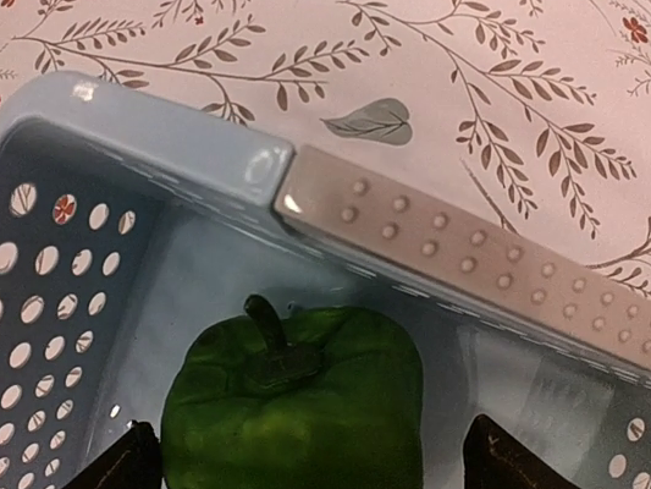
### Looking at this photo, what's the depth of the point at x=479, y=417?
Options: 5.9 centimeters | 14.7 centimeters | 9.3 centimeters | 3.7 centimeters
9.3 centimeters

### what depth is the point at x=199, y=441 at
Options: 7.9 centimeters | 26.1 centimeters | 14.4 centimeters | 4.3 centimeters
7.9 centimeters

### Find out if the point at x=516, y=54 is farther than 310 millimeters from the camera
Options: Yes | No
No

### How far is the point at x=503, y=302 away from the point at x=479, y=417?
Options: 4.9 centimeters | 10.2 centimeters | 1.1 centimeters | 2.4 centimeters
4.9 centimeters

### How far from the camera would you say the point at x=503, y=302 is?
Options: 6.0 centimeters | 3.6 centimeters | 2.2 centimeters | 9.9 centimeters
6.0 centimeters

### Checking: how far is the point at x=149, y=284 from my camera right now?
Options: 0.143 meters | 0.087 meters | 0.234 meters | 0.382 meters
0.143 meters

